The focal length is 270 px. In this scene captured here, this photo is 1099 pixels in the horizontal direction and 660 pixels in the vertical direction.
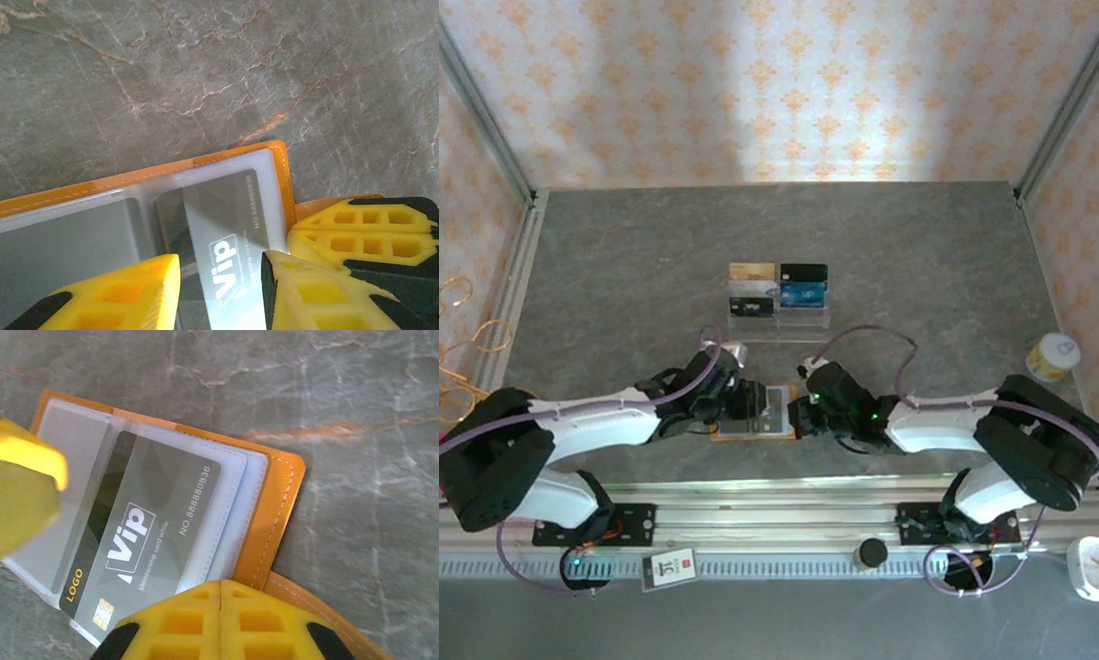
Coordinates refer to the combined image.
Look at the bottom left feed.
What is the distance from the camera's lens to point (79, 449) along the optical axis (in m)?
0.135

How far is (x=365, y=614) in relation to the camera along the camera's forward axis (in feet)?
0.262

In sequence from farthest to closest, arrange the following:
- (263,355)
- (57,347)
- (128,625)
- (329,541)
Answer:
(57,347) → (263,355) → (329,541) → (128,625)

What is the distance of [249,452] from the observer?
9.7 cm

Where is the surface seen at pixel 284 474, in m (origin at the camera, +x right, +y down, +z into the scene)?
(0.021, -0.006, 0.093)

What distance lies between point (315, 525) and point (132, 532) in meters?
0.070

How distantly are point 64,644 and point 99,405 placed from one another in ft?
0.407

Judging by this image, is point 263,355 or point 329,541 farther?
point 263,355

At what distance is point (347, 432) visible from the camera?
0.090 m

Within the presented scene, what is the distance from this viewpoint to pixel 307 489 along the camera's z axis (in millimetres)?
93

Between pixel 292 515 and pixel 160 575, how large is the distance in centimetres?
5.4

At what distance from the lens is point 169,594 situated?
98 millimetres

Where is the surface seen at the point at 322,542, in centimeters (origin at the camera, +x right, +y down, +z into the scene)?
(3.3, 1.6, 8.8)

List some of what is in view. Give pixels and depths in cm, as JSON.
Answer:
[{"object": "open card holder", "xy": [274, 502], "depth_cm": 9.2}, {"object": "credit card", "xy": [151, 522], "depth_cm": 10.4}]

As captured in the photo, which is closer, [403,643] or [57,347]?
[403,643]

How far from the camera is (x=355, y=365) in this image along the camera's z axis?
92mm

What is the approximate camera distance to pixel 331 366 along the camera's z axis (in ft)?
0.312

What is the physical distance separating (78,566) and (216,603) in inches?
3.03
